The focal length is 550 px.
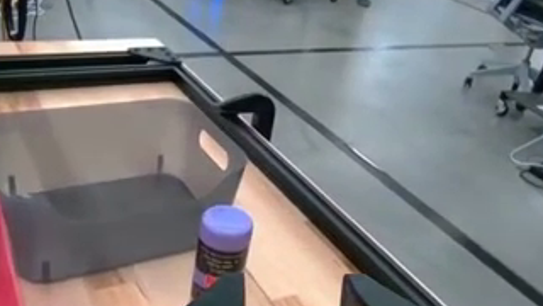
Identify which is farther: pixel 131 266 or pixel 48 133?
pixel 48 133

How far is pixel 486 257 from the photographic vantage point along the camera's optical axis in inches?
83.61

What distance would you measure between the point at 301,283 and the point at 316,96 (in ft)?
9.237

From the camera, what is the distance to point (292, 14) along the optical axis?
4620mm

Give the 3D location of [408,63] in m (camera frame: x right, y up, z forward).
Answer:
(0.963, 0.624, 4.051)

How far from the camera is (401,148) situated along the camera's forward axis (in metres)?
2.822

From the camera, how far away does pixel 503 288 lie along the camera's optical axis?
197.4 centimetres

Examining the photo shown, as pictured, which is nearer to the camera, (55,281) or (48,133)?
(55,281)

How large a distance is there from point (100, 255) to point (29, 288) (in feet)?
0.187

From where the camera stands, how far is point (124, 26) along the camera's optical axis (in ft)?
12.084

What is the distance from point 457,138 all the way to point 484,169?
0.305m

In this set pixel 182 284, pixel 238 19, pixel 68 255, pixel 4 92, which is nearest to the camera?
pixel 68 255

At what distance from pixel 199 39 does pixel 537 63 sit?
2.260 metres

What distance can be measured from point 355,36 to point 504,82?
3.731ft

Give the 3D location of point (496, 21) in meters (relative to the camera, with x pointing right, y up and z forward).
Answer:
(2.168, 1.260, 5.582)

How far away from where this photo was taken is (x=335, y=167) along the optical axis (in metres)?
2.535

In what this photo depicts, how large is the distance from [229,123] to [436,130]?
263.8cm

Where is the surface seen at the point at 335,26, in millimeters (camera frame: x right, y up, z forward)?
(498, 998, 4541)

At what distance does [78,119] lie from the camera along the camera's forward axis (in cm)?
49.6

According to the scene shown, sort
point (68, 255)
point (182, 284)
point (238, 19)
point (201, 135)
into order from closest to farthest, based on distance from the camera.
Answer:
point (68, 255)
point (182, 284)
point (201, 135)
point (238, 19)

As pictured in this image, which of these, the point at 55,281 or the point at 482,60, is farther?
the point at 482,60

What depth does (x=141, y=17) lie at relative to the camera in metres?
3.931

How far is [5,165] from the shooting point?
1.551 ft
